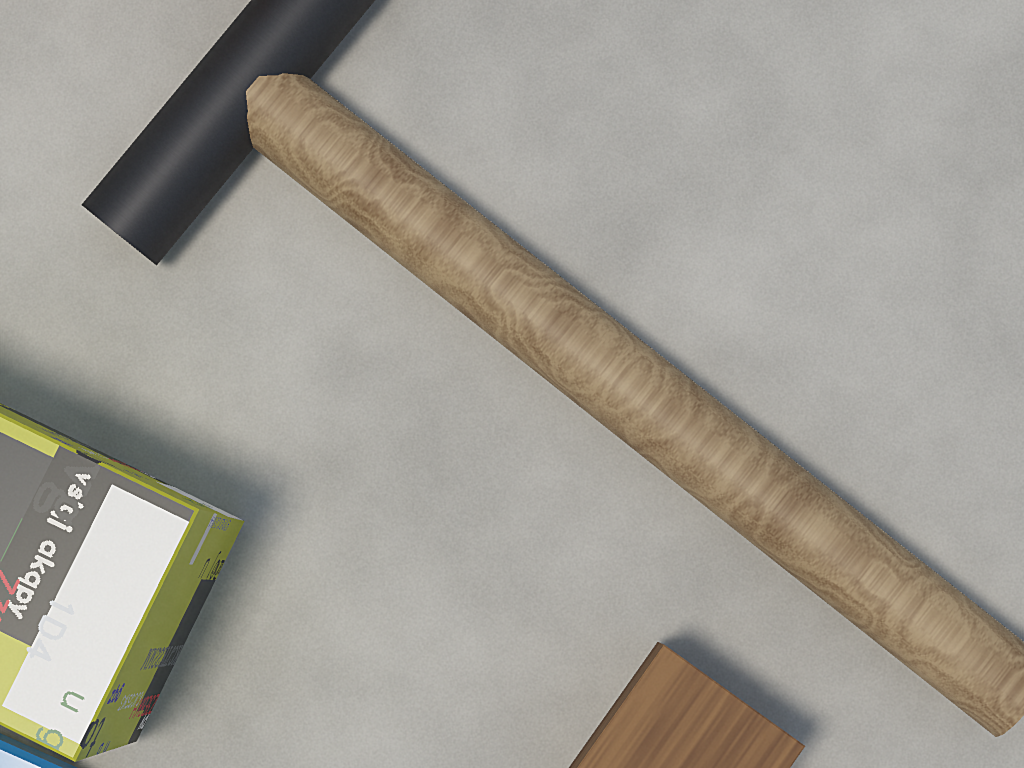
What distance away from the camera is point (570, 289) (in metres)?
0.57

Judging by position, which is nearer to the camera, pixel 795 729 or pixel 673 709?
pixel 673 709

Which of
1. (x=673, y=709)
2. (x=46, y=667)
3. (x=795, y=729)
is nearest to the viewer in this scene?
(x=46, y=667)

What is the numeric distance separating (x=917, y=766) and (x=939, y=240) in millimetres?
147

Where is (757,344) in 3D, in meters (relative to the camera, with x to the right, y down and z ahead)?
(0.069, -0.011, 0.584)

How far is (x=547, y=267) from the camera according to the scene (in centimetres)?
57.1

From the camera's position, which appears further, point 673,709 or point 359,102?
point 359,102

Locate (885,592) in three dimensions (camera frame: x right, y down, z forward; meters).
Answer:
(0.099, 0.055, 0.551)

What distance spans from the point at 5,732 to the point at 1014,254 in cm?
31.2

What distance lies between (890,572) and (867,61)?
0.484 ft

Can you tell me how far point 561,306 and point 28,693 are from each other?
0.17m

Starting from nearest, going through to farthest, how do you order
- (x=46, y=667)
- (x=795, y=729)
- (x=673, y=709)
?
1. (x=46, y=667)
2. (x=673, y=709)
3. (x=795, y=729)

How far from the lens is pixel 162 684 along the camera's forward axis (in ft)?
1.88

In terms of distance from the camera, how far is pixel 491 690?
0.58 m

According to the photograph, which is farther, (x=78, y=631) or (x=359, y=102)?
(x=359, y=102)

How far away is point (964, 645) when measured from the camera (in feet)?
1.80

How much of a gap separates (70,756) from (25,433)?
79mm

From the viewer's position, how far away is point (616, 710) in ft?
1.78

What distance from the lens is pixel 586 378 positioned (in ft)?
1.84

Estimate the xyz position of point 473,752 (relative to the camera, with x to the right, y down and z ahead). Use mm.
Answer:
(-11, 102, 574)

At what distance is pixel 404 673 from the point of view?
577 millimetres

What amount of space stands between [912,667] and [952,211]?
0.13m

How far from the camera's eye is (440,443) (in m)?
0.58
